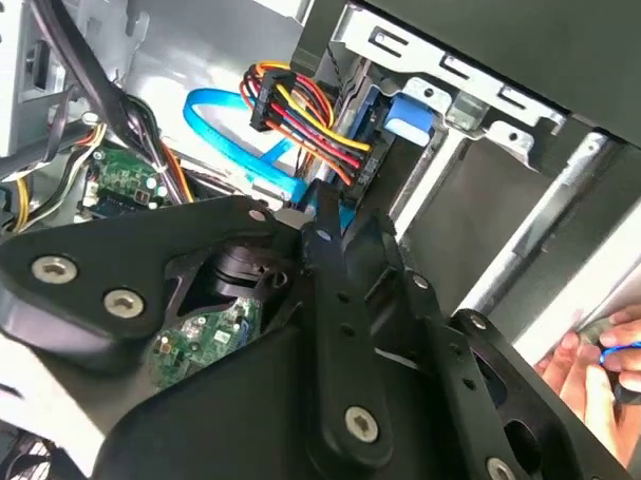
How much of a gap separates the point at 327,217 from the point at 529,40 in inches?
3.19

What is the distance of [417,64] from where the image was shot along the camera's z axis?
133 mm

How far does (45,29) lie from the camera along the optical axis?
16.8 cm

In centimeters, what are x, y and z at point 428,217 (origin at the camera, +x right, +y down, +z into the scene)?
(8.1, -1.7, 31.4)

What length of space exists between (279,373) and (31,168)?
0.235m

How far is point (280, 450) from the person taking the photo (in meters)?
0.061

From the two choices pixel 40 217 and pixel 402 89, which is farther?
pixel 40 217

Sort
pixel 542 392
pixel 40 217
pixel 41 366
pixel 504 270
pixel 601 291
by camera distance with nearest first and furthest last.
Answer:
pixel 41 366
pixel 542 392
pixel 504 270
pixel 40 217
pixel 601 291

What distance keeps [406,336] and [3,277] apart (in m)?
0.082

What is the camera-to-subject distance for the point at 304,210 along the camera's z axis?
14.7cm

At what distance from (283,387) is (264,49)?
0.268m

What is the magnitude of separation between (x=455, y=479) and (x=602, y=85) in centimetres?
12.7

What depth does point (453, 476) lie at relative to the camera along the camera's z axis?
2.60 inches

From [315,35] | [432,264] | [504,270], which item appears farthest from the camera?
[432,264]

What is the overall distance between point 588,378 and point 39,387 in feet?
1.306

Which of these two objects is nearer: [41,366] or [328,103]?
[41,366]

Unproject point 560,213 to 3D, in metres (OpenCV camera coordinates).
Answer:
(0.087, -0.010, 0.152)

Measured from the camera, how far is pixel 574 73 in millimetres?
129

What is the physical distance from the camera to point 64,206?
33.5 cm

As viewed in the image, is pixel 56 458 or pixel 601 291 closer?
pixel 56 458

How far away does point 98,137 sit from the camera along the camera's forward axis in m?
0.289

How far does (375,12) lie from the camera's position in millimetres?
127

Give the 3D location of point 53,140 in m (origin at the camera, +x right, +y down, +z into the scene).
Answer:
(-0.150, -0.056, 0.234)
